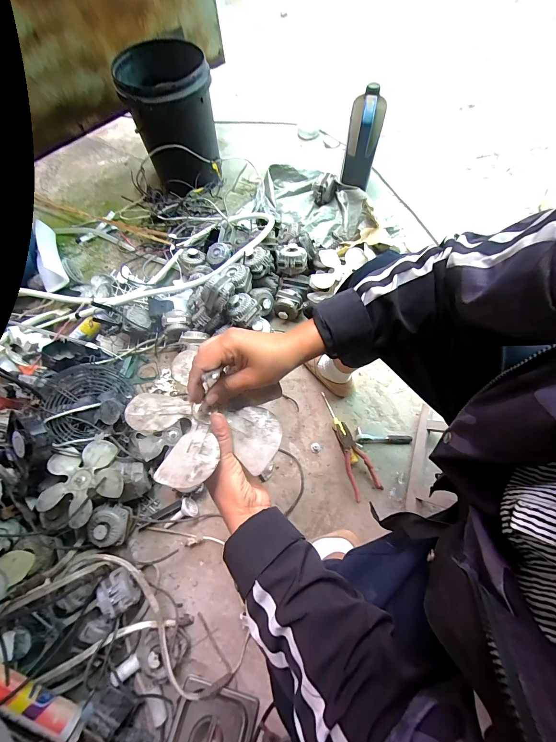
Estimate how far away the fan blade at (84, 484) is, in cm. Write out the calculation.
Edge pixels: (85, 447), (84, 525)
Physical size ≈ 18.5 cm
Size in pixels = sqrt((85 - 84)^2 + (525 - 447)^2) = 78 px
Focal length ≈ 300 px
Depth = focal length * physical size / size in pixels = 300 * 18.5 / 78 = 71.2 cm
